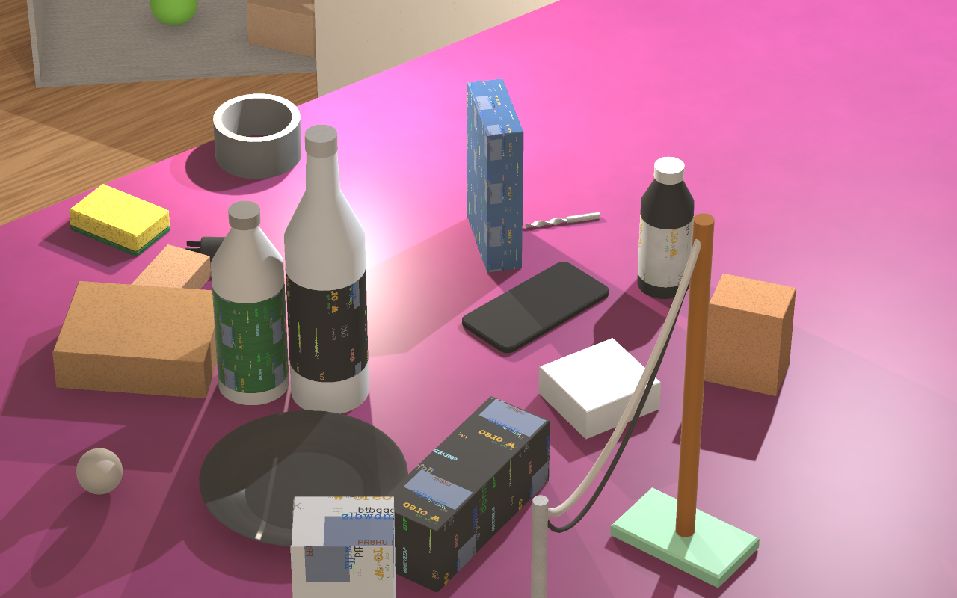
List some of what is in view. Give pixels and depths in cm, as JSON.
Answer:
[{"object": "sponge", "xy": [119, 220], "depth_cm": 302.6}, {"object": "box", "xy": [468, 490], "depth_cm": 261.6}]

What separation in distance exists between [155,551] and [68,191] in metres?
1.62

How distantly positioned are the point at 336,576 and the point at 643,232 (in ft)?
2.17

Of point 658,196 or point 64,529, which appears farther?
point 658,196

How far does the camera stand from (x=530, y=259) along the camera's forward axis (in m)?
3.02

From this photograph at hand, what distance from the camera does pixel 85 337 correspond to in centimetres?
283.8

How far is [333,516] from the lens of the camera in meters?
2.42

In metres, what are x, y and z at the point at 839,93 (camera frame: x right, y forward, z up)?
(0.404, 3.272, 0.231)

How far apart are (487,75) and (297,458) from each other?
27.46 inches

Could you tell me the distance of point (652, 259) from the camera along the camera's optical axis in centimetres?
294.0

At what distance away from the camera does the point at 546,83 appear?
3286 millimetres

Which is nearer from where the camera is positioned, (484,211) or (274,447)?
(274,447)

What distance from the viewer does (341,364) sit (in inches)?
109.54

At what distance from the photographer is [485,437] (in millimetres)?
2675

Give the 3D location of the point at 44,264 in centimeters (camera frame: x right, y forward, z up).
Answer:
(-44.8, 301.0, 3.6)

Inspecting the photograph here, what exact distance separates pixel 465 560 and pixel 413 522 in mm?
84

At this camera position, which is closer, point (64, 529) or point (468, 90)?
point (64, 529)

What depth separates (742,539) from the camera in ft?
8.70
